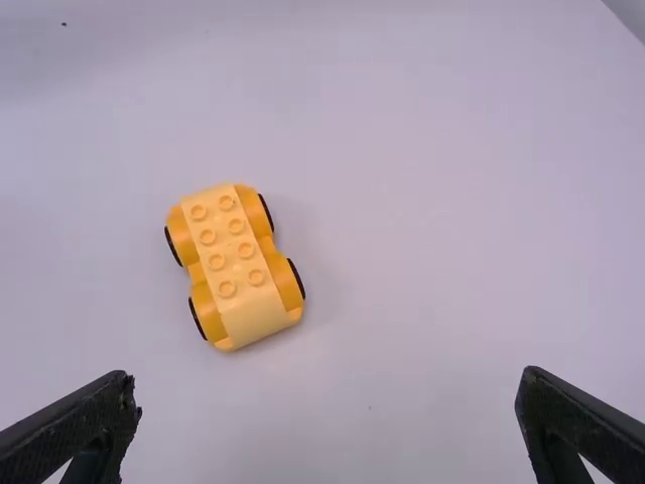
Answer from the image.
Between point (24, 422) and the car at pixel (234, 264), which is at greater depth?
=> The car at pixel (234, 264) lies farther out.
Tell me how far into the scene point (39, 73) sits, measured from the camera.
=> 0.303 meters.
How far is point (143, 185) from me, looking through this camera?
=> Around 0.268 meters.
Point (416, 51) vs point (233, 146): how much deeper into the scene is the first?
=> Point (416, 51) is 0.051 meters farther back.
Please compute the straight-line distance between the car at pixel (234, 264) and point (143, 185).
=> Approximately 0.111 meters.
How long would a straight line from point (497, 106) to point (24, 422) be?
=> approx 0.344 meters
What's the depth to point (60, 234)?
=> Looks like 0.250 meters.
Checking: how far is point (233, 146) from point (416, 51)?
=> Looks like 0.180 meters.
